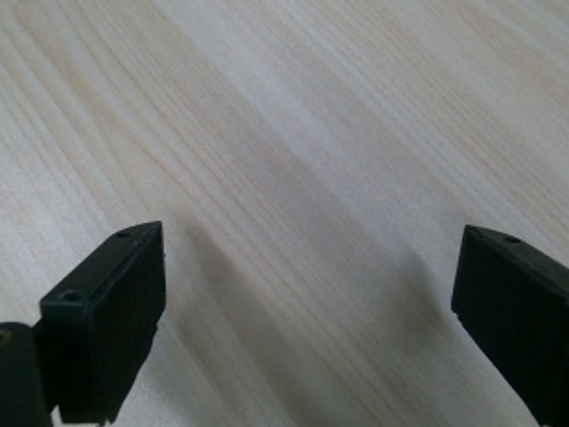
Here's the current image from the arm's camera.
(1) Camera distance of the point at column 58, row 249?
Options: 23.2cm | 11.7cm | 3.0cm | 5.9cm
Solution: 11.7cm
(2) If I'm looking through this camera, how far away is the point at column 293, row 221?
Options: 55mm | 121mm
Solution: 121mm
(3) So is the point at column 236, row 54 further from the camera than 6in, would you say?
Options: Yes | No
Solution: No
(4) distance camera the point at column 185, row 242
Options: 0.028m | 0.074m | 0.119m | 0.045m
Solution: 0.119m
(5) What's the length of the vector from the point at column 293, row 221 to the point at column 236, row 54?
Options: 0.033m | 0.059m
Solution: 0.059m
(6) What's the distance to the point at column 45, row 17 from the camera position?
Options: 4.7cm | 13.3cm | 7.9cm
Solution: 13.3cm
